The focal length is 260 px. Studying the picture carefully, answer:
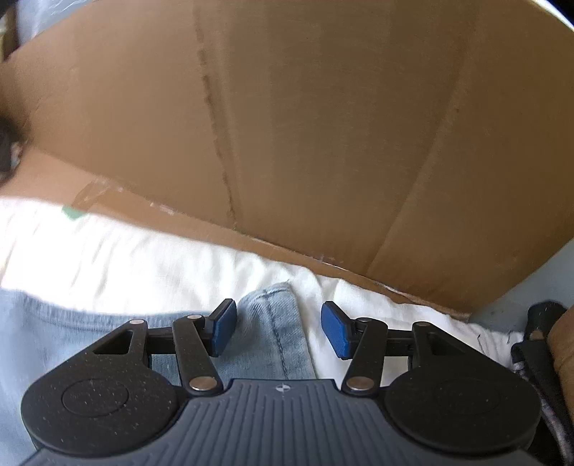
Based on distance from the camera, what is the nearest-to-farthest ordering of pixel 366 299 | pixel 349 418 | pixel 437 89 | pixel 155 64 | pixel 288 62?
pixel 349 418 < pixel 437 89 < pixel 288 62 < pixel 155 64 < pixel 366 299

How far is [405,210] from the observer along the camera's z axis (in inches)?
5.67

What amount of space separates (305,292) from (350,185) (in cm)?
8.6

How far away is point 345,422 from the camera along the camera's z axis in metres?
0.045

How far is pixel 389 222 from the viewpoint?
0.511ft

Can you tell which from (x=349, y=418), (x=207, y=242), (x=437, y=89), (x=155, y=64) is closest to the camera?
(x=349, y=418)

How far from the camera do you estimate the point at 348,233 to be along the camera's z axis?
0.176 metres

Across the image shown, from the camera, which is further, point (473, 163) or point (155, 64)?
point (155, 64)

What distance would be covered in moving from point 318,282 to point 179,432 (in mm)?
166

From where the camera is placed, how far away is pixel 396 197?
0.462 feet

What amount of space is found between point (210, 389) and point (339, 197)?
13.2 cm

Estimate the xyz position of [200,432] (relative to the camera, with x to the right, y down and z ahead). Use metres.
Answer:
(-0.016, 0.037, 0.040)

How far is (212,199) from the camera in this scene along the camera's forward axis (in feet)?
0.685

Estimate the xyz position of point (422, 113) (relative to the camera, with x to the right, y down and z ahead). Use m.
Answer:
(0.066, -0.060, 0.101)

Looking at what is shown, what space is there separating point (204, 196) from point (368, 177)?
13.3cm

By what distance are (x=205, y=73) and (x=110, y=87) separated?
0.109m

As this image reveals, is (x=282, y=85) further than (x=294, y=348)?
No

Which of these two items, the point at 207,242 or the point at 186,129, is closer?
the point at 186,129

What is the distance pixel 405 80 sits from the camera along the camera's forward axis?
0.094 metres

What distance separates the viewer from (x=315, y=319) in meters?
0.181

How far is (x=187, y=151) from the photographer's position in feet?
0.599

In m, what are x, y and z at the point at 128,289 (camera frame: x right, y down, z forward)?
(-0.129, 0.039, 0.195)

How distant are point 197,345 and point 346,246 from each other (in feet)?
0.445
